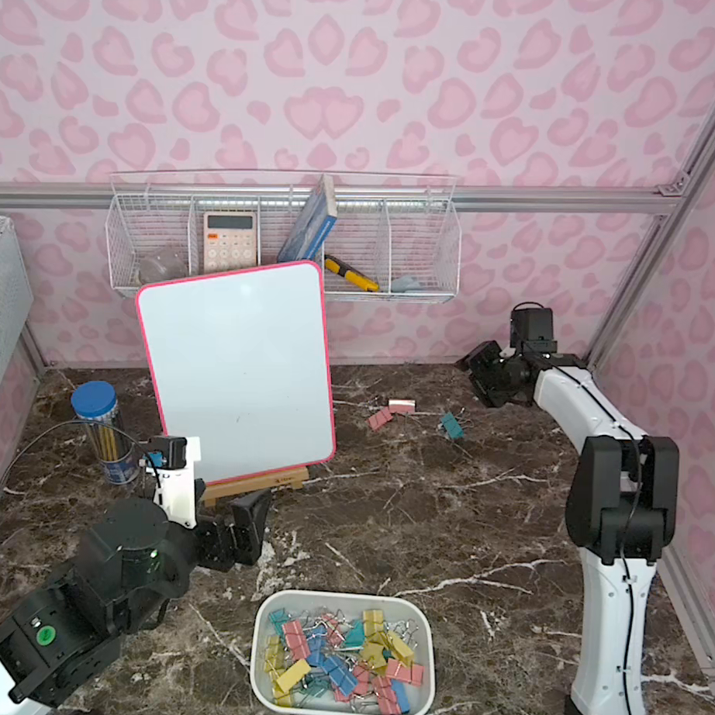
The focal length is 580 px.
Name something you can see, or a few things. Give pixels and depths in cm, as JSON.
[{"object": "yellow binder clip left pile", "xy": [284, 675], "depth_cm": 77.9}, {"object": "wooden whiteboard stand", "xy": [291, 477], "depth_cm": 99.0}, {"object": "blue lid pencil tube", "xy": [95, 404], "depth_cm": 90.5}]
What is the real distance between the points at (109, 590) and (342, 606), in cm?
45.9
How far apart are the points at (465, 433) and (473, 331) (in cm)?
24.4
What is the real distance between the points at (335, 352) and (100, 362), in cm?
51.5
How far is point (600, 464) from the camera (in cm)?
61.6
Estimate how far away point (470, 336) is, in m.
1.234
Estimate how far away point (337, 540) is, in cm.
97.3
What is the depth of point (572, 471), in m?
1.058
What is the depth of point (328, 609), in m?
0.866
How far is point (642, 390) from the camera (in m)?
1.121
